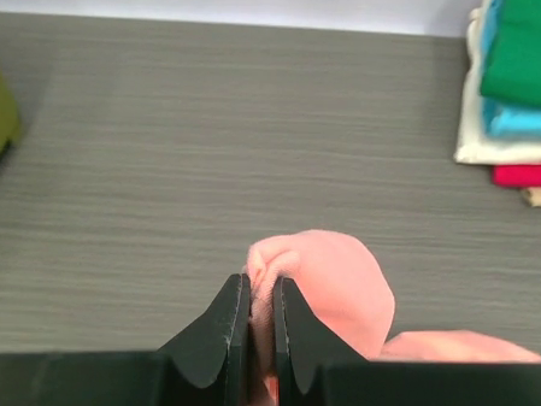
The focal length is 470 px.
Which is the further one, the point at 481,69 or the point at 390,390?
the point at 481,69

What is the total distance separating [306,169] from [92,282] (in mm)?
246

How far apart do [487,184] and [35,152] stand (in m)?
0.493

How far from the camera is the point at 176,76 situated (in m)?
0.584

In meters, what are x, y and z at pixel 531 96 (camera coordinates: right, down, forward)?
(0.231, -0.093, 0.420)

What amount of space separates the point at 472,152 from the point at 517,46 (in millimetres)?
110

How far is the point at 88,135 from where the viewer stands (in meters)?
0.536

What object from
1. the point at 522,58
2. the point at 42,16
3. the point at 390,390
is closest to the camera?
the point at 390,390

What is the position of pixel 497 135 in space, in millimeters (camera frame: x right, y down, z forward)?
(221, -65, 462)

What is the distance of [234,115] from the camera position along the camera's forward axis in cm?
55.2

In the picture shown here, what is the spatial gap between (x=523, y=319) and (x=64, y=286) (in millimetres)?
431

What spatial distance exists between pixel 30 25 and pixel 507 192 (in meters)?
0.623

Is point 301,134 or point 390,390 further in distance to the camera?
point 301,134

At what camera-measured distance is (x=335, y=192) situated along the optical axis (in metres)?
0.498

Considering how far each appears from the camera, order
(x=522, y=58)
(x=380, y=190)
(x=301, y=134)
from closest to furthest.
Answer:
(x=522, y=58) → (x=380, y=190) → (x=301, y=134)

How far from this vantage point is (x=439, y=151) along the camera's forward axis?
0.526 meters

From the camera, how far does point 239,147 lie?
0.527 meters

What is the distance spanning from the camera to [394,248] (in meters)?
0.463

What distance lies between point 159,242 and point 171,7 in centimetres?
33.7

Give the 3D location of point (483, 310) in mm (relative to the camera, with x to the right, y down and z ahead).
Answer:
(198, 100, 430)

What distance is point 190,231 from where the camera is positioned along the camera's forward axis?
18.63 inches

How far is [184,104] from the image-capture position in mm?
561

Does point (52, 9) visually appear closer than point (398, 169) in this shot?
No
